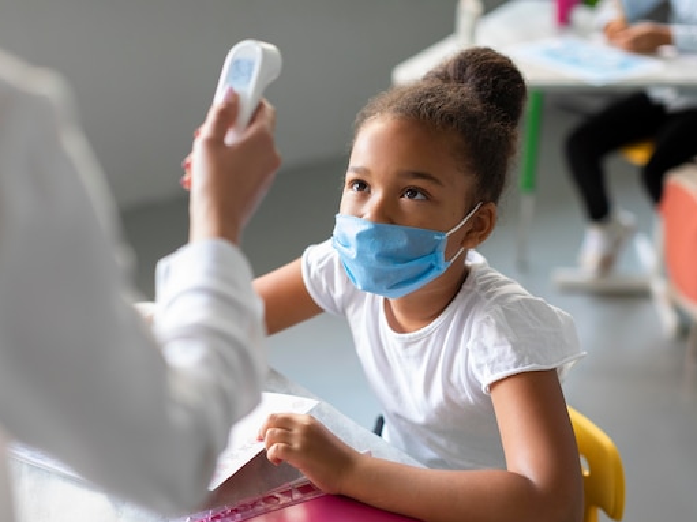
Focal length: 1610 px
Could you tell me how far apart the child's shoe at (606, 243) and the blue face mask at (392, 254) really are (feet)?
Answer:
Approximately 5.4 feet.
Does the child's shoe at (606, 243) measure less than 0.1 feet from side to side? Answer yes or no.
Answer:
No.
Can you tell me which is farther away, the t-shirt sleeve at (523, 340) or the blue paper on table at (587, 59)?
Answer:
The blue paper on table.
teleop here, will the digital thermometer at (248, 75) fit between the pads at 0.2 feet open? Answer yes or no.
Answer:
Yes.
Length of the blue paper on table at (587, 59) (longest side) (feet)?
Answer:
Approximately 0.9 feet.
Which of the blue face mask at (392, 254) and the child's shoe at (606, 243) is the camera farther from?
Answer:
The child's shoe.
